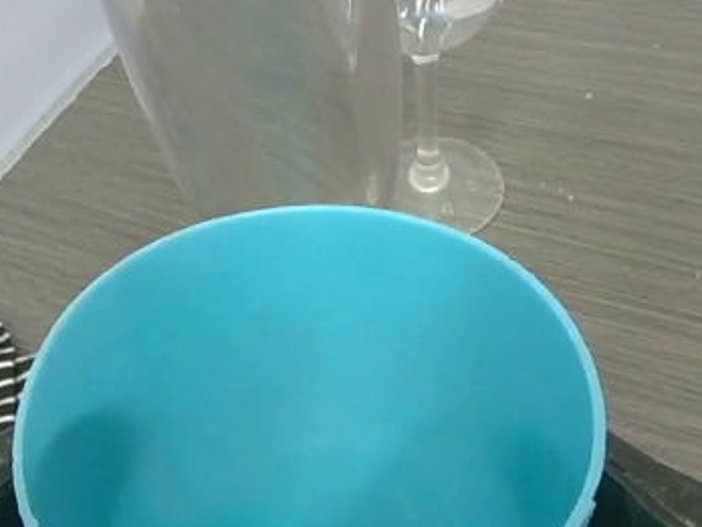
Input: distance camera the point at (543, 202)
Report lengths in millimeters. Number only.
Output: 367
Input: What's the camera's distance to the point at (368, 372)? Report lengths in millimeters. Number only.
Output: 139
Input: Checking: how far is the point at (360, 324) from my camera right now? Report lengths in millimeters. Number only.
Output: 135
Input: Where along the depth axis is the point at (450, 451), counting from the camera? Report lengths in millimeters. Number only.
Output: 139
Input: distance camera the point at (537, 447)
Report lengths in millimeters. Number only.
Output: 120
